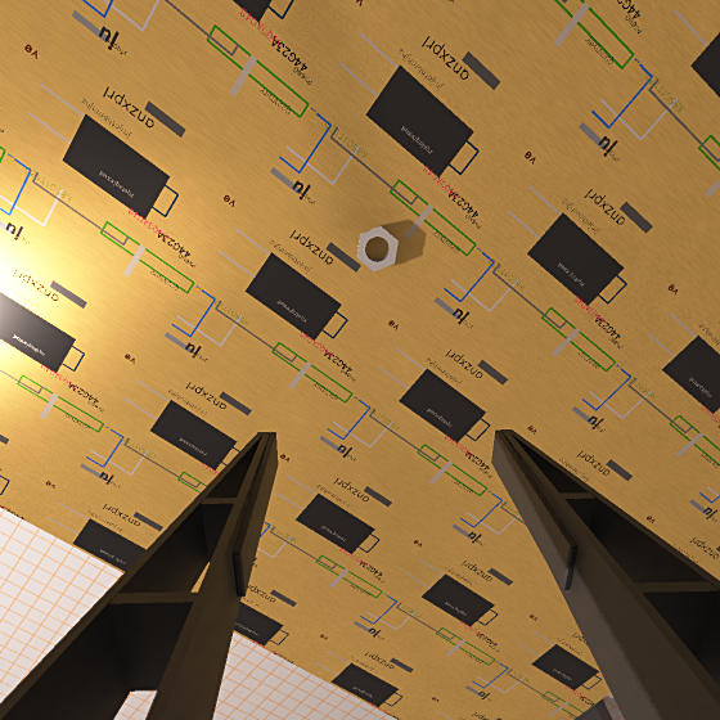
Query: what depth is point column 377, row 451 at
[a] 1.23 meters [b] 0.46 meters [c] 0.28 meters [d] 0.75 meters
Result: b
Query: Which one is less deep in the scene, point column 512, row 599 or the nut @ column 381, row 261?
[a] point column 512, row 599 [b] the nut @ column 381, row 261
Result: b
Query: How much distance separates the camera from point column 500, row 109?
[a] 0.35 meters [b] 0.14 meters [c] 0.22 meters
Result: a
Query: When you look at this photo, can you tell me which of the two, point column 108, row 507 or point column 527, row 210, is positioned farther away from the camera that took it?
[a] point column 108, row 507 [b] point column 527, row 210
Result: a
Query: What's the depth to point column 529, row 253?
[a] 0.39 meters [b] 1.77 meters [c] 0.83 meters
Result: a
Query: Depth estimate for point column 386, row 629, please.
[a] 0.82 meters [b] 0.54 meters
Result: b
